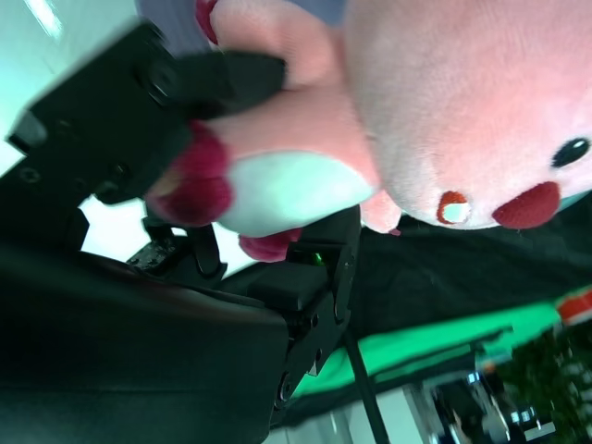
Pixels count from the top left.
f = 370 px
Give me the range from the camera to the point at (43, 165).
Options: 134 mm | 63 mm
63 mm

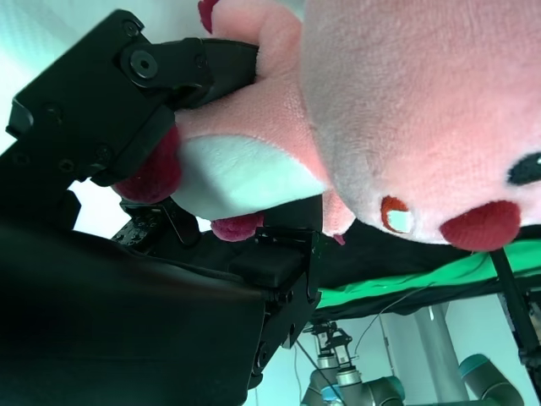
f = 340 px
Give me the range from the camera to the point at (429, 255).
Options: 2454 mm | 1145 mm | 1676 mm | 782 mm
782 mm

